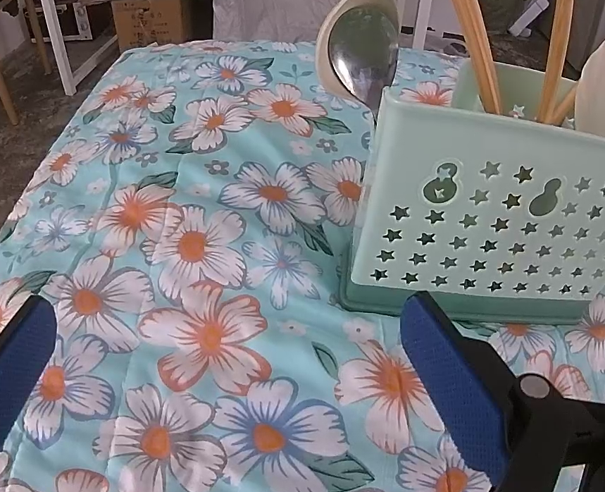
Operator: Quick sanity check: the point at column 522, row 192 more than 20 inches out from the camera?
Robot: nope
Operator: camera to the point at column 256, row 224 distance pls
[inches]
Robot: 10.7
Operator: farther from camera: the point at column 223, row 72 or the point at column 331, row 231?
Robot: point at column 223, row 72
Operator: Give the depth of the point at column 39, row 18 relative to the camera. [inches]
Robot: 53.7
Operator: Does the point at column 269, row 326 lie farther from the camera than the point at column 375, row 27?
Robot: yep
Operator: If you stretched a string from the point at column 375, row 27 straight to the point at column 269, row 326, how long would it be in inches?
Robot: 6.5
